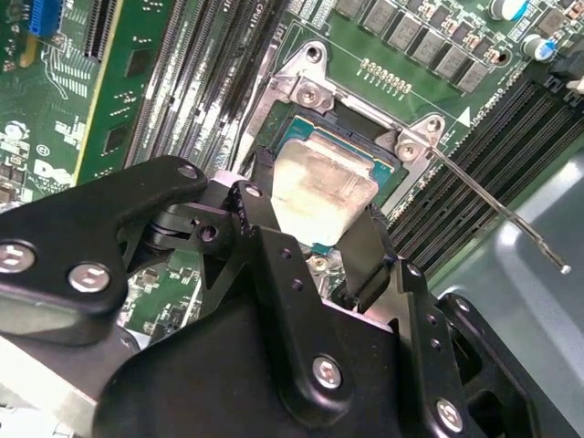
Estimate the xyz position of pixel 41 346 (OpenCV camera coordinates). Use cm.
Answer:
(-3.9, 2.0, 5.6)

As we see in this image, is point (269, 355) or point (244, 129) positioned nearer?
point (269, 355)

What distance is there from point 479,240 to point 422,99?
80mm

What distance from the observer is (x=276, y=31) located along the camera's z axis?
0.126m

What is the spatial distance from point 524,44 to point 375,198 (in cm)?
7.9

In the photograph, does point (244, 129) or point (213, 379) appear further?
point (244, 129)

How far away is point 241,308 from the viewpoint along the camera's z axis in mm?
74

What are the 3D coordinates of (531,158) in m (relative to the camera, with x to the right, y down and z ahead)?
(0.102, -0.025, 0.151)

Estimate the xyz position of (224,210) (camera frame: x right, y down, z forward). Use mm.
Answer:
(-20, -2, 109)

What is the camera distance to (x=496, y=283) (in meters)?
0.167

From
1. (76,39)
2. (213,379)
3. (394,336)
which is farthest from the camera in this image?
(76,39)

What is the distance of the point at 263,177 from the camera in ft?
0.421

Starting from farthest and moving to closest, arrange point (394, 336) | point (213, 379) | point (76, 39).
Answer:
point (76, 39) > point (394, 336) > point (213, 379)

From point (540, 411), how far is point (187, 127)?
0.142m

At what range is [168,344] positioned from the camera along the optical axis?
61mm

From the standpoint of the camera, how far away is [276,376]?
64 millimetres

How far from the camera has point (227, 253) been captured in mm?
107

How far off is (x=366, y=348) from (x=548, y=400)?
0.049 meters

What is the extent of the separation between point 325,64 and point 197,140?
0.192 feet

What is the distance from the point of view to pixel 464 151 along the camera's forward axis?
0.496 feet

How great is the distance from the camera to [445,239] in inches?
6.96
